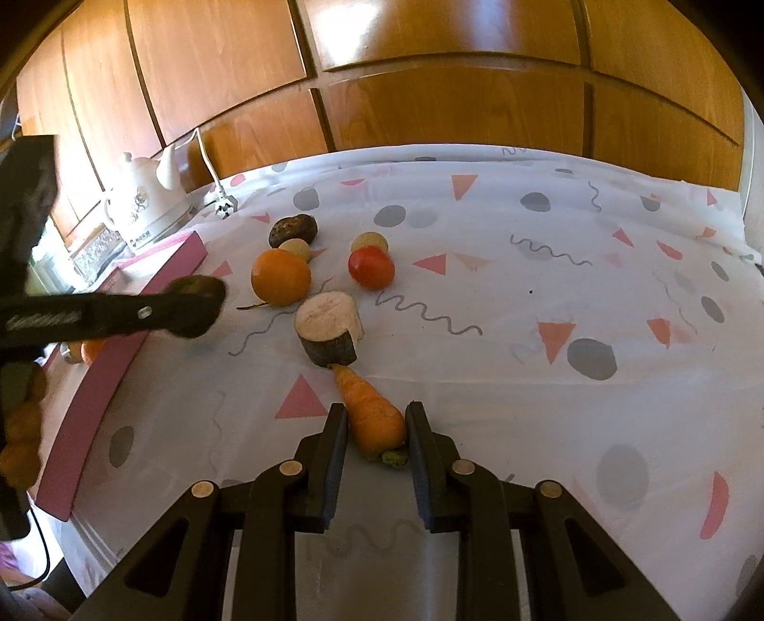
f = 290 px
**If y coordinates were measured upward from the bottom edge of the photo, which of the carrot or the beige ball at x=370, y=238 would have the larger y?**
the beige ball

**With fake shallow focus locked on the nearest part of the scene, which of the carrot or the beige ball would look crisper?**
the carrot

